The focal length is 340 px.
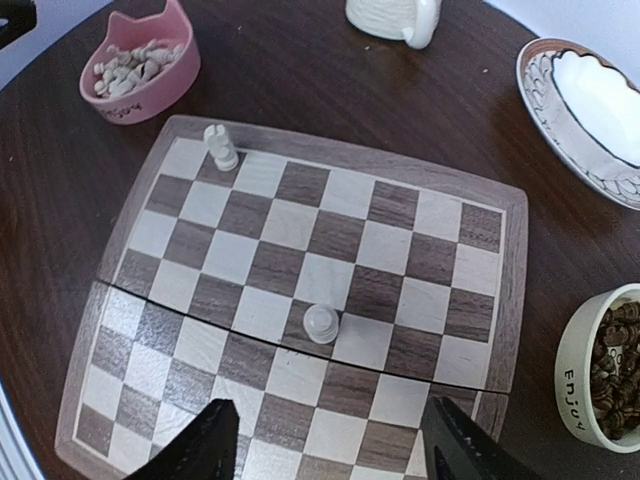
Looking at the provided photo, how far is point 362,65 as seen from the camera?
29.3cm

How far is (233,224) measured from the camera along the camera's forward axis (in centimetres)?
21.4

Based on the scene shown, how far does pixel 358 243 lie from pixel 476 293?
0.081 meters

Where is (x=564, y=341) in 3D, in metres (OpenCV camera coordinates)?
(0.176, 0.077, 0.199)

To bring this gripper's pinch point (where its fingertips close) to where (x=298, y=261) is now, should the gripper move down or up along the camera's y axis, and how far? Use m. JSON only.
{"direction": "up", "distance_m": 0.040}

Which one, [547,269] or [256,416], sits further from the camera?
[547,269]

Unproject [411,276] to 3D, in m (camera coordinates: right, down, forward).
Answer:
(0.052, 0.024, 0.200)

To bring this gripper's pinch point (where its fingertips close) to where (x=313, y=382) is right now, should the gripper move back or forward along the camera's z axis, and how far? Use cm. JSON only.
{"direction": "forward", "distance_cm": 8.9}

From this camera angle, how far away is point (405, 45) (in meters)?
0.304

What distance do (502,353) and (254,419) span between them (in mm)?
154

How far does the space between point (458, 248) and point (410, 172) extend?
0.200 feet

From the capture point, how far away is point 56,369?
0.666ft

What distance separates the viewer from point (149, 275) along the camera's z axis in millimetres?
203

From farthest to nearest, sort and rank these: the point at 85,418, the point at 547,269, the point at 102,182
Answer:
the point at 102,182
the point at 547,269
the point at 85,418

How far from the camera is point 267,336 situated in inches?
7.48

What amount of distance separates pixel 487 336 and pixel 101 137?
0.370 meters

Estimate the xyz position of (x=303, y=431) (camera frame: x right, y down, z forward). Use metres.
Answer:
(-0.012, 0.110, 0.171)

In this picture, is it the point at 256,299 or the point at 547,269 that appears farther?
the point at 547,269

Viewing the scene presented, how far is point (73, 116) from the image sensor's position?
29.0cm

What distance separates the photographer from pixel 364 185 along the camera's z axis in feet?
0.727

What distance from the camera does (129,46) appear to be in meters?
0.294

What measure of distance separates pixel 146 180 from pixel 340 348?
0.597 ft

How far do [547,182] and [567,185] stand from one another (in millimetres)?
24

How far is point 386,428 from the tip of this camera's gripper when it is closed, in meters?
0.101

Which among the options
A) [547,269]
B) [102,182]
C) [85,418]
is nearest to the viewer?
[85,418]

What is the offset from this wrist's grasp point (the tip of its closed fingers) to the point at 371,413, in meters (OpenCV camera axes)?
(0.025, 0.045, 0.082)

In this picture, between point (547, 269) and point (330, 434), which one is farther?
point (547, 269)
